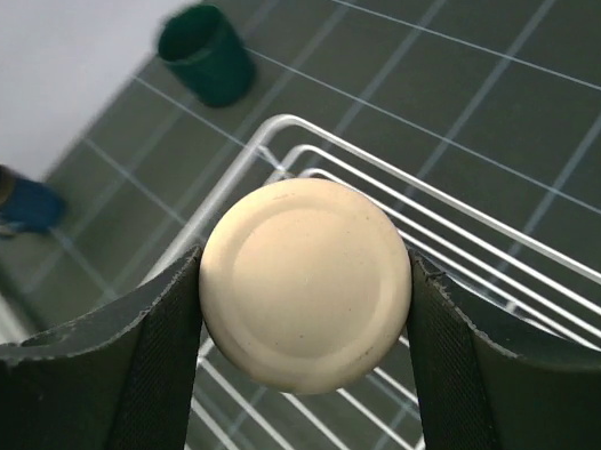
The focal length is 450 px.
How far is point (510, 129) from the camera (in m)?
0.408
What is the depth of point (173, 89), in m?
0.580
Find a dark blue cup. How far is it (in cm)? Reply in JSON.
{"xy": [21, 205], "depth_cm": 50.1}
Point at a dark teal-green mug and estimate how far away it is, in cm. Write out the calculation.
Location: (198, 41)
Opposite edges: (177, 15), (237, 99)
Apparent size = sqrt((237 - 177)^2 + (99 - 15)^2) = 103 px
Physical size: about 11.3 cm
Depth = focal length * physical size / apparent size = 450 * 11.3 / 103 = 49.4 cm
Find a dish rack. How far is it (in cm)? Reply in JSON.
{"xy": [455, 235], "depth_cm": 38.4}
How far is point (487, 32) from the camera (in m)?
0.458
